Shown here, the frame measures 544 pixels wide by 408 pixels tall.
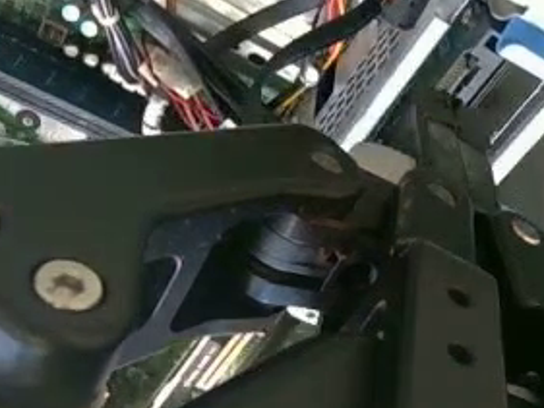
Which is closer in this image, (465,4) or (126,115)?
(465,4)

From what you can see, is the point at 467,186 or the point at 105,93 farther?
the point at 105,93

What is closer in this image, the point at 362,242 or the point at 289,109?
the point at 362,242

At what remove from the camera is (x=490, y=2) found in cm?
18.7

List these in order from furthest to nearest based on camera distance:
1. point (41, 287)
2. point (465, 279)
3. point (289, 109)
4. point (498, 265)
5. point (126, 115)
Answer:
point (126, 115)
point (289, 109)
point (498, 265)
point (465, 279)
point (41, 287)

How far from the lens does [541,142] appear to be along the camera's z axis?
32.2 cm

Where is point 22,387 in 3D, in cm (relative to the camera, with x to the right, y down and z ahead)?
(-2.1, 1.6, 7.0)

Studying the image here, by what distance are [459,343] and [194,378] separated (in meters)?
0.332

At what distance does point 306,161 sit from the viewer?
114 mm

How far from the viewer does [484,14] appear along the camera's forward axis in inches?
7.70

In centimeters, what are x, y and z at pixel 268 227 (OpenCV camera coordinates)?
(0.0, 0.3, 10.9)

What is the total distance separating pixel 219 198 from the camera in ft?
0.318

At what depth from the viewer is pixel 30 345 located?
68 millimetres

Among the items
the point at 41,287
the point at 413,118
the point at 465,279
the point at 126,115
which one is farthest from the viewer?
the point at 126,115

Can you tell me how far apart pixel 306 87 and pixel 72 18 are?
0.374ft

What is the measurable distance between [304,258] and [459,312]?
0.097 feet

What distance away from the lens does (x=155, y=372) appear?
0.427 metres

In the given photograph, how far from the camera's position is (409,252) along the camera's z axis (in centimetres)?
9.5

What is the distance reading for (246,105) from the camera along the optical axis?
0.306 m

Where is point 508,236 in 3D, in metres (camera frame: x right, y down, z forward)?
(0.039, 0.006, 0.125)

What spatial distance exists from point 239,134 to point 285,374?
4.2 cm

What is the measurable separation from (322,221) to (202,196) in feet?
0.082
